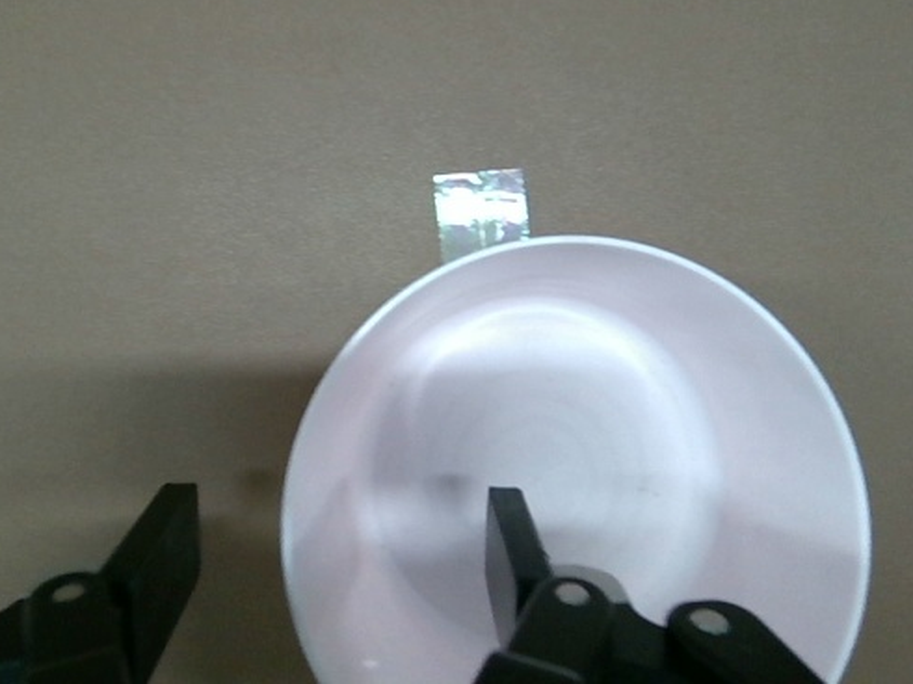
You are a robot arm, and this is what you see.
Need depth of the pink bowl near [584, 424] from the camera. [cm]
The pink bowl near [584, 424] appears at a camera distance of 18.6 cm.
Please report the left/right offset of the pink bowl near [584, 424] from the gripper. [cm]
The lateral move that lines the hand up with the pink bowl near [584, 424] is 6.1 cm right.
